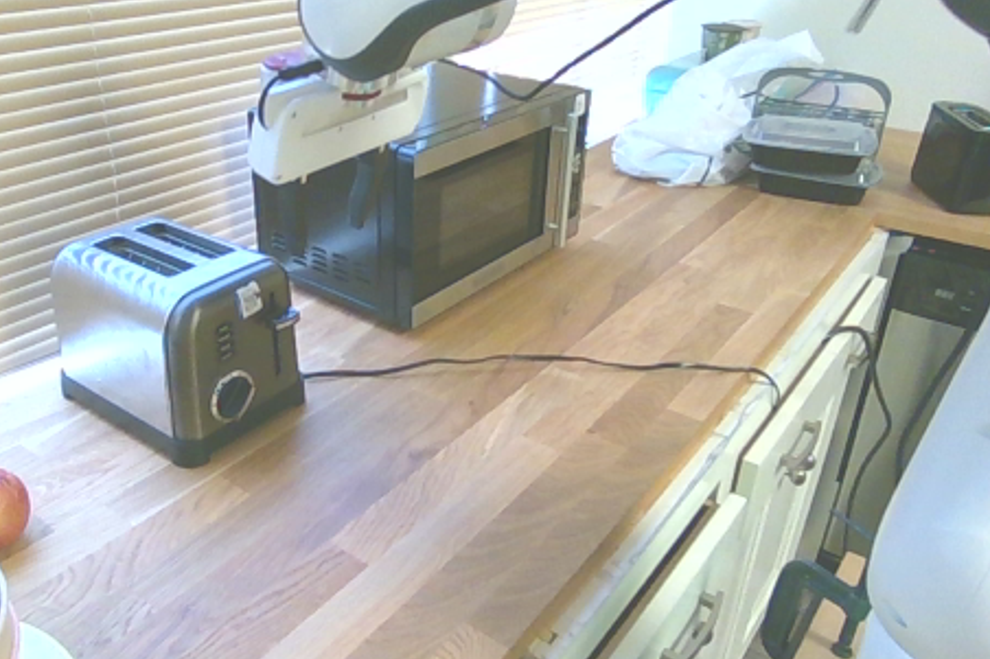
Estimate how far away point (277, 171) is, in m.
0.744
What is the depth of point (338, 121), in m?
0.777
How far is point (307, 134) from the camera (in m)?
0.751
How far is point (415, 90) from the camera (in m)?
0.837
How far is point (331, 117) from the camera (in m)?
0.767
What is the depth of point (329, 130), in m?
0.770
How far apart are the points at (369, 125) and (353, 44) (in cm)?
21.7
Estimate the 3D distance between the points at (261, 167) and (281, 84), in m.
0.073
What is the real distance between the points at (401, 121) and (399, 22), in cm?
27.4
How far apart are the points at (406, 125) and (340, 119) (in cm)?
9.8
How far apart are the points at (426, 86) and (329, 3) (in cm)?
26.0
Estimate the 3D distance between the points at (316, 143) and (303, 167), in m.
0.024
